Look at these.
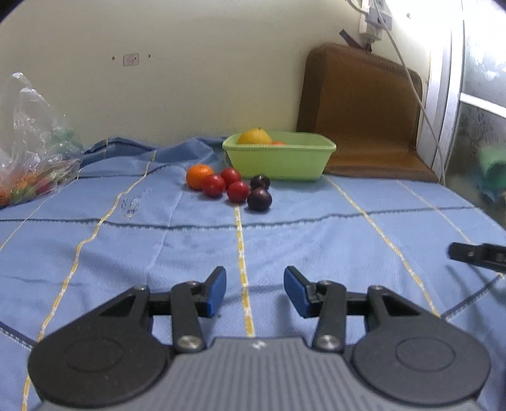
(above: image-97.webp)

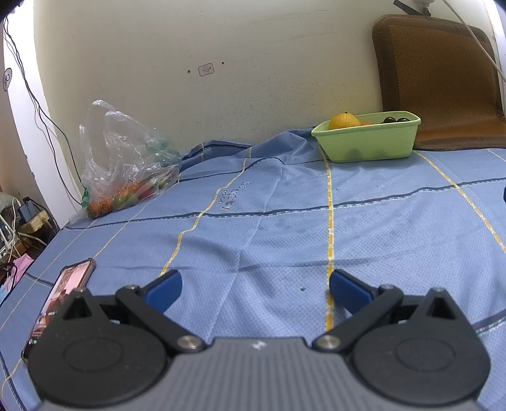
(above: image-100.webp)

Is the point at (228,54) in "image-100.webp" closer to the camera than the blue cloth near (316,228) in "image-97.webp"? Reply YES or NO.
NO

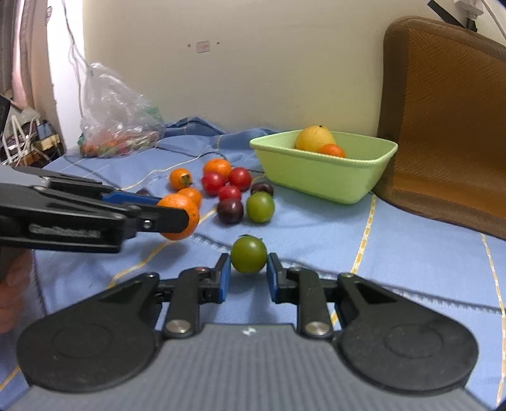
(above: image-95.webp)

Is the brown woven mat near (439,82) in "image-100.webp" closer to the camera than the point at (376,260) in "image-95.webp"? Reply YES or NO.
NO

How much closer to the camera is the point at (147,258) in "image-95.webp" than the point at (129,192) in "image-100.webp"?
0.227 m

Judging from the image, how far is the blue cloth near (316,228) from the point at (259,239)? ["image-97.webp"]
0.063 m

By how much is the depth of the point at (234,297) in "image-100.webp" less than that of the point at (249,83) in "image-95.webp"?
0.242 m

